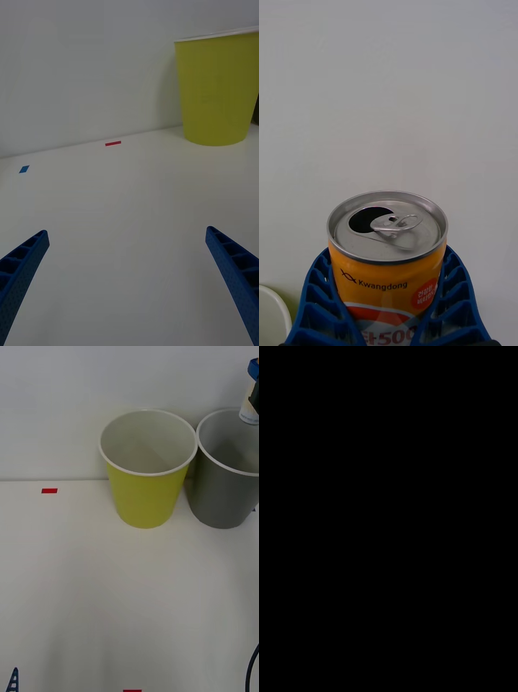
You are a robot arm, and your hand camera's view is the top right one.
1. The spot at pixel column 384, row 118 or the spot at pixel column 289, row 256, farther from camera?
A. the spot at pixel column 289, row 256 B. the spot at pixel column 384, row 118
A
2. The spot at pixel column 331, row 125 from the spot at pixel column 456, row 229, distance?
A. 0.56 m B. 0.09 m C. 0.30 m D. 0.16 m
D
3. Which has more distance from the camera: the spot at pixel column 456, row 229 or the spot at pixel column 352, row 68?
A. the spot at pixel column 456, row 229 B. the spot at pixel column 352, row 68
A
4. How far are the spot at pixel column 352, row 68 and the spot at pixel column 289, row 256 from each other?
A. 0.06 m B. 0.22 m C. 0.09 m D. 0.14 m
B
5. If I'm looking through this camera, how far away is the spot at pixel column 299, row 90?
A. 0.18 m B. 0.12 m
A
6. The spot at pixel column 384, row 118 from the spot at pixel column 308, row 196, distance?
A. 0.11 m B. 0.06 m C. 0.36 m D. 0.20 m
A
7. Please tell me the depth of the spot at pixel column 331, row 125 as seen from the camera.
A. 0.33 m B. 0.19 m
B
8. Say the depth of the spot at pixel column 308, row 196.
A. 0.82 m B. 0.22 m C. 1.58 m D. 0.42 m
B
